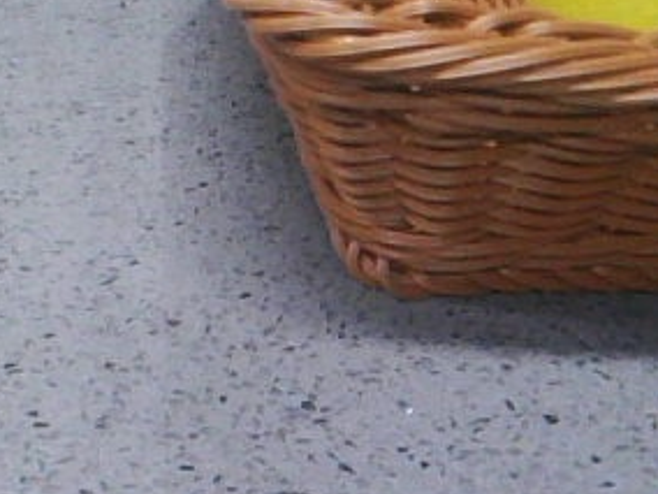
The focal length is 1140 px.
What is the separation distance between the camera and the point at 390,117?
0.199m

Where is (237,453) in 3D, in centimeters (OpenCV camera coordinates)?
(-1.6, 3.6, 19.6)

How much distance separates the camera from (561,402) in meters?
0.220

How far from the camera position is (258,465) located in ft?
0.638

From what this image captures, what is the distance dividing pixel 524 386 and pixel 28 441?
95 millimetres

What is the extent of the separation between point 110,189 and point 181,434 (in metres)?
0.087

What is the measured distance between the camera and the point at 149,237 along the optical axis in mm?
250

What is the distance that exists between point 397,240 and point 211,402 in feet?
0.163

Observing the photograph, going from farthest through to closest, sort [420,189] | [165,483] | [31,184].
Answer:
[31,184] > [420,189] > [165,483]

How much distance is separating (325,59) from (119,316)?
7.2cm

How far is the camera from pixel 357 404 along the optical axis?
211 millimetres

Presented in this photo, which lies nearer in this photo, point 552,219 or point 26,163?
point 552,219

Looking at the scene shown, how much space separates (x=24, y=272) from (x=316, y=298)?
0.200 ft

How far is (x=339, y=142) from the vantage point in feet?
0.686

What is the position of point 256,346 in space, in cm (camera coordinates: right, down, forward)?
(-1.4, 2.0, 22.2)

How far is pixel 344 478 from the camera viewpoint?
0.194 metres

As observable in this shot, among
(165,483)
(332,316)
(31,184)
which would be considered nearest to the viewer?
(165,483)

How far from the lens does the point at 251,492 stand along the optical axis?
18.8 cm

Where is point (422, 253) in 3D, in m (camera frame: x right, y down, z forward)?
(0.019, 0.001, 0.228)

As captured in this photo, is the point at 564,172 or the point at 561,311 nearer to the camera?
the point at 564,172

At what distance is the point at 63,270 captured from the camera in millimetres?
236

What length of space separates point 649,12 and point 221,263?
0.363 feet

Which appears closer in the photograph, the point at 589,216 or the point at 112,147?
the point at 589,216
